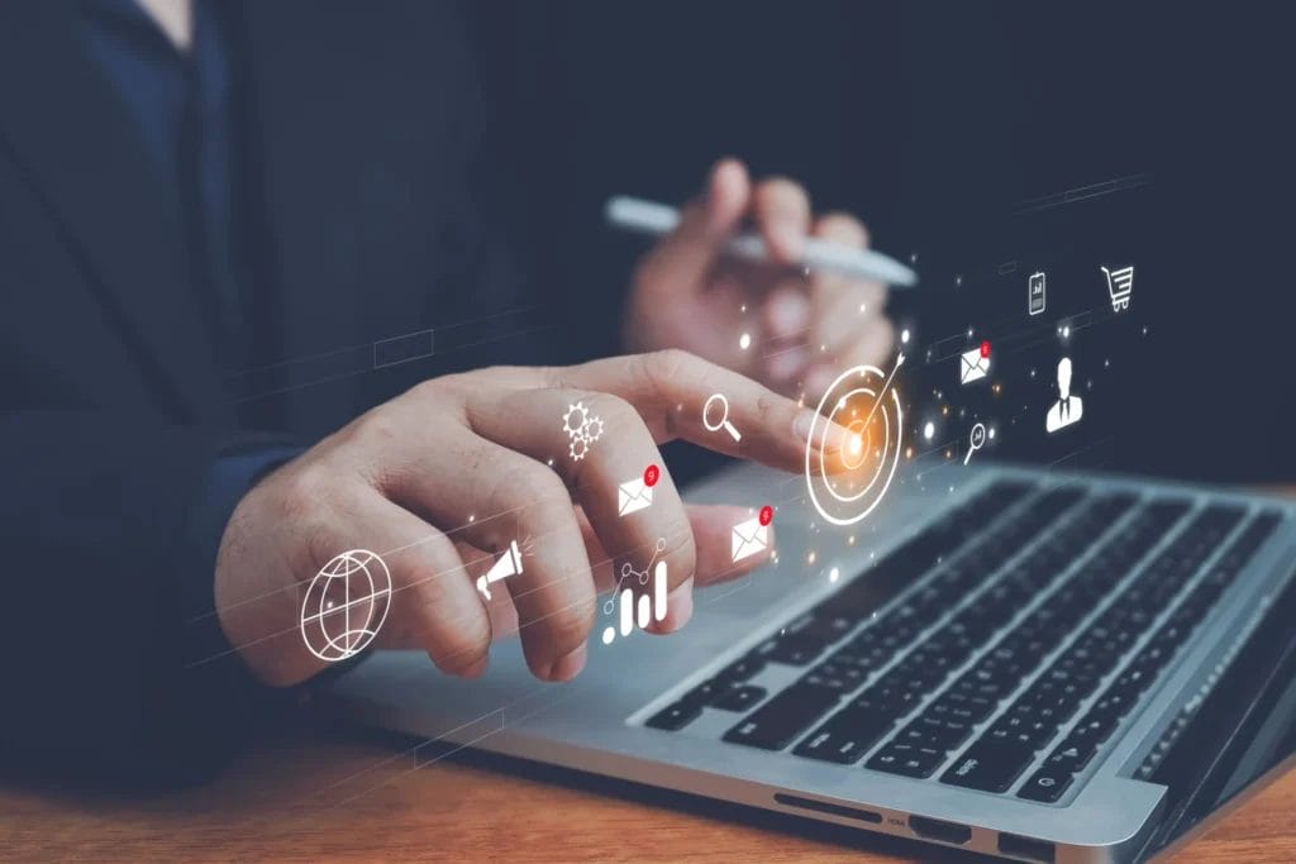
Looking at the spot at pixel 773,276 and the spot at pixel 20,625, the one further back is the spot at pixel 773,276.
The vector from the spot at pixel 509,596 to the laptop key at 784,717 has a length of 3.9 inches.
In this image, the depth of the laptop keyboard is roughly 25.2 inches.
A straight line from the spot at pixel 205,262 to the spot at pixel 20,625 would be 3.9 inches long.
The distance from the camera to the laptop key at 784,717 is 22.2 inches.
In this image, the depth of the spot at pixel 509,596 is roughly 19.8 inches.
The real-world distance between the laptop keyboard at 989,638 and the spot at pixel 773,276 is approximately 5.7 inches.
